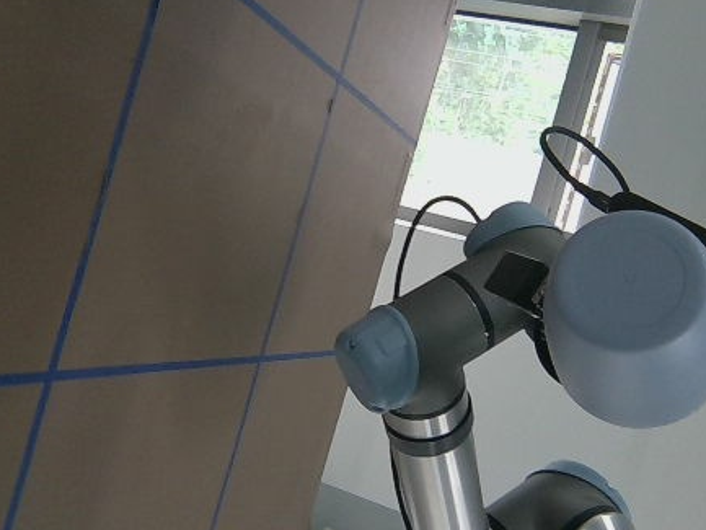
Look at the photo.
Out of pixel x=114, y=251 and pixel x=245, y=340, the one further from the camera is pixel x=245, y=340.
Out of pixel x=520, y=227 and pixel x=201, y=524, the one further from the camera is pixel x=201, y=524.
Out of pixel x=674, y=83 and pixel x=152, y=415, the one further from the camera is pixel x=674, y=83.
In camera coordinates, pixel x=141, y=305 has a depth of seventy-five centimetres.
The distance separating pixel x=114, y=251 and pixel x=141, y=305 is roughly eight centimetres.
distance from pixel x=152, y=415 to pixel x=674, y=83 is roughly one hundred ninety-one centimetres
